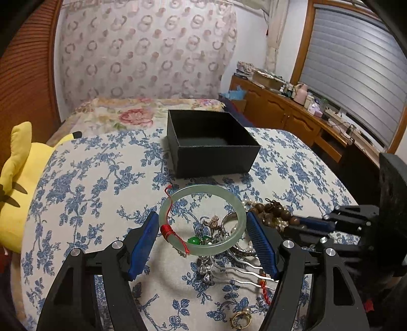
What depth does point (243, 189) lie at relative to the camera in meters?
0.236

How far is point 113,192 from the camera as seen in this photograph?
0.188m

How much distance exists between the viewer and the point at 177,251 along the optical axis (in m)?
0.151

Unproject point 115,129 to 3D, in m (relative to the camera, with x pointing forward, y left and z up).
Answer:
(0.797, 0.517, 0.261)

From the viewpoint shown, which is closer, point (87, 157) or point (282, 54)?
point (87, 157)

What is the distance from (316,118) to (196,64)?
1580mm

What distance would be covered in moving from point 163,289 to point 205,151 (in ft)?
0.559

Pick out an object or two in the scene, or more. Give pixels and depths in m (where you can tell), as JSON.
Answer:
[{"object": "wooden sideboard", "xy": [293, 112], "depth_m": 1.257}, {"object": "open black box", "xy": [211, 142]}, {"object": "bed", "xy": [142, 112], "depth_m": 1.025}, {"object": "gold ring", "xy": [240, 318]}, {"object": "yellow plush toy", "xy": [18, 178]}, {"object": "pale green jade bangle", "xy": [203, 194]}]

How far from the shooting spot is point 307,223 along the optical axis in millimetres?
141

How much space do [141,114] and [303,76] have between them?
1.923m

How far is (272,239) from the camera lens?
0.080 metres

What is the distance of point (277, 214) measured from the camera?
0.164 m

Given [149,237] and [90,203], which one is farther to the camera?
[90,203]

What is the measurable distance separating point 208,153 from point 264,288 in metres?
0.180

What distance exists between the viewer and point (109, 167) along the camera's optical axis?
21.9 centimetres

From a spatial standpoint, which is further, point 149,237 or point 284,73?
point 284,73

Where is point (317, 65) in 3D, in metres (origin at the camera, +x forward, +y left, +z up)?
(1.144, -1.360, 1.288)

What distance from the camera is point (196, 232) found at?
6.78 inches
